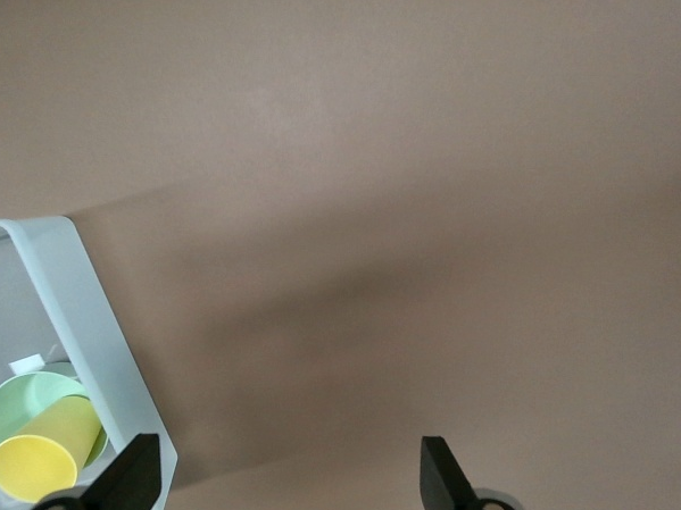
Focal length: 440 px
Query: Compute the lateral displacement of the grey bin @ (x=79, y=306) from the center of the fingertips. Use m. A rough figure will do. Digits only. Use signs: + is right.
Result: -0.19
Query: Along the gripper's pointing direction, would the grey bin @ (x=79, y=306) lie beyond a 0.33 metres advance? Return a boolean.
Result: False
